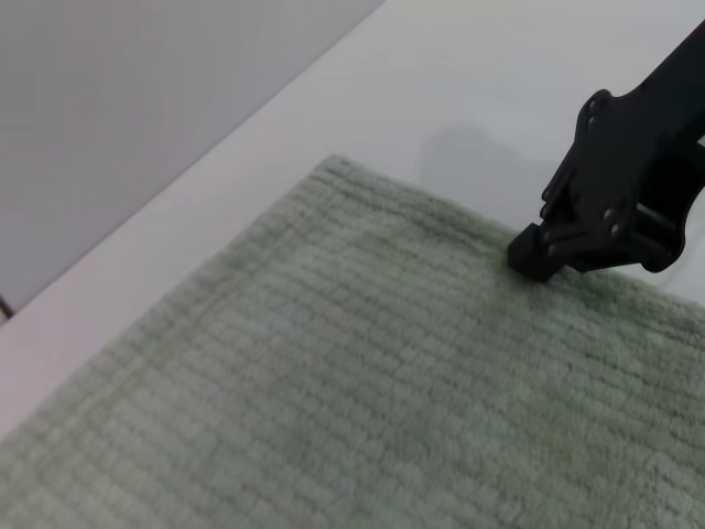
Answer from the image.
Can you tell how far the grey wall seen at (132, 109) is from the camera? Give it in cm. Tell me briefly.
35.7 cm.
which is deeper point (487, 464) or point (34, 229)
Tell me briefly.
That would be point (34, 229).
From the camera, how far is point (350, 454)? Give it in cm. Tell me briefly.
That's 26.6 cm.
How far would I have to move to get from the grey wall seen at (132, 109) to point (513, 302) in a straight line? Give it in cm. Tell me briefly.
I get 21.9 cm.
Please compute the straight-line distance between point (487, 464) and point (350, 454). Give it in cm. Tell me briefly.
roughly 5.3 cm
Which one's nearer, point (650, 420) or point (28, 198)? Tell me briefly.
Should be point (650, 420).
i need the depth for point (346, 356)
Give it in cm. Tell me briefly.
It's roughly 29.6 cm from the lens.
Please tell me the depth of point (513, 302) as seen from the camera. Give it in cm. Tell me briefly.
Roughly 30.5 cm from the viewpoint.
